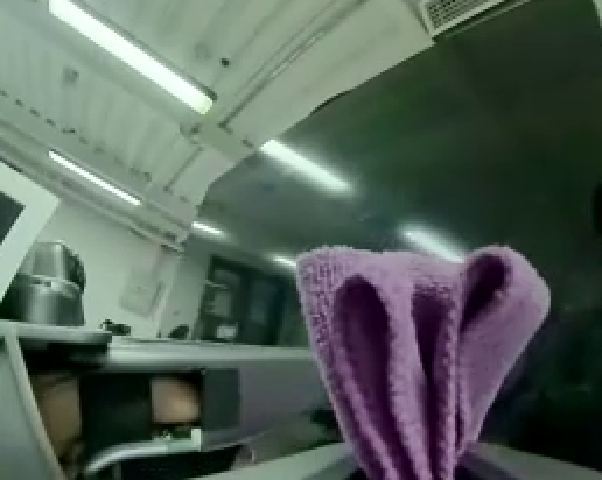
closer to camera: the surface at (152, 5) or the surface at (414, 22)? The surface at (414, 22).
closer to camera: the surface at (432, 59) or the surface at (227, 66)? The surface at (432, 59).
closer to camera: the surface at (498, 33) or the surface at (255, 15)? The surface at (498, 33).
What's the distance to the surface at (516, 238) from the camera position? 0.30 m.
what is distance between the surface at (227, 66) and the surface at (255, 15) 0.48 m.
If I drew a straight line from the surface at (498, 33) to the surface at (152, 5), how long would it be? 2.29 m.
